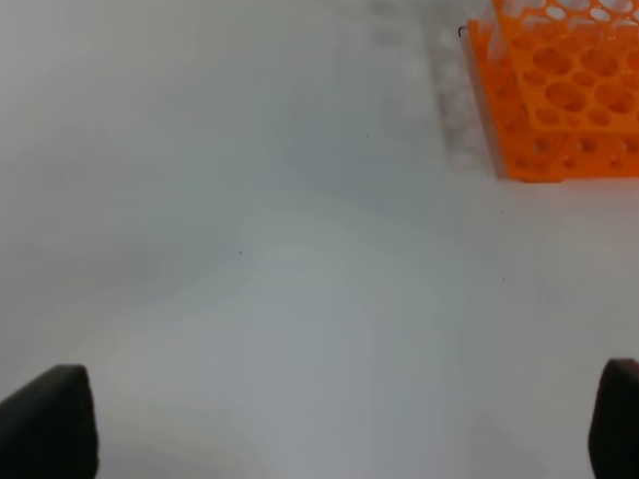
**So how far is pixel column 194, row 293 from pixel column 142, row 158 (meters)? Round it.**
About 0.11m, straight-line.

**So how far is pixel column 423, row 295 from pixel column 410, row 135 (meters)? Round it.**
About 0.13m, straight-line.

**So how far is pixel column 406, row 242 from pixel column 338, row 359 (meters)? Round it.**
About 0.09m, straight-line.

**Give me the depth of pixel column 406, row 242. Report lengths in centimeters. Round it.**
It's roughly 41cm from the lens.

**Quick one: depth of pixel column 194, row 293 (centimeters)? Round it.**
Depth: 37cm.

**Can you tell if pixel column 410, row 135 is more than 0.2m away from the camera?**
Yep.

